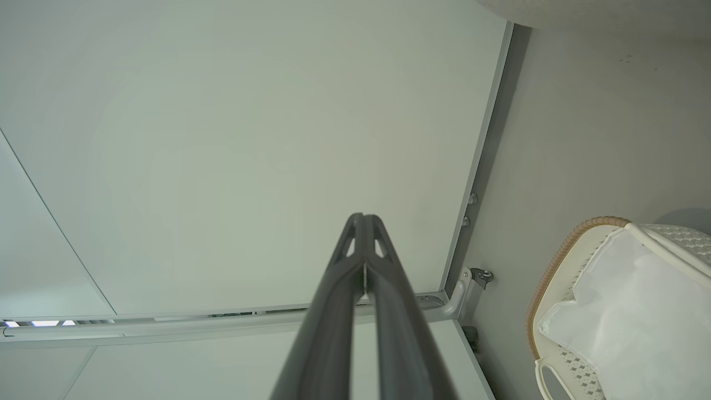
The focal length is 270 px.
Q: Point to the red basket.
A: I don't see any red basket in this image.
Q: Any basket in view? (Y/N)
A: Y
